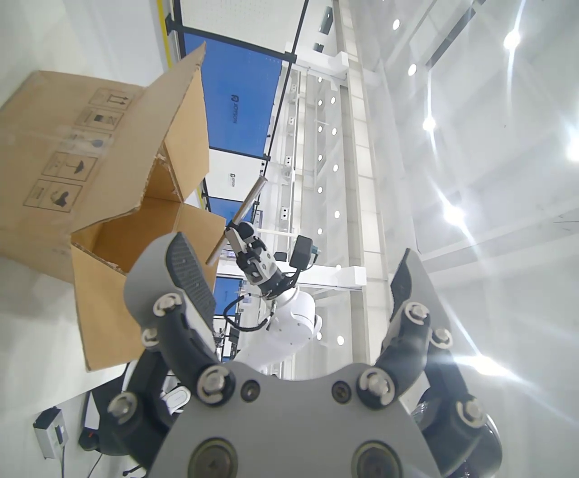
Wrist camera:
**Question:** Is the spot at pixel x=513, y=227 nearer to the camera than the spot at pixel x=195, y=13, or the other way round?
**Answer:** The spot at pixel x=195, y=13

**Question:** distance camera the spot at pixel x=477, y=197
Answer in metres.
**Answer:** Approx. 3.56m

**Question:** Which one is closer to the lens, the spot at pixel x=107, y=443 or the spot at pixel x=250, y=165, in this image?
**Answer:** The spot at pixel x=107, y=443

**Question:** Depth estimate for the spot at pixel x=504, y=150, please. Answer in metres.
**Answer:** Approx. 3.20m

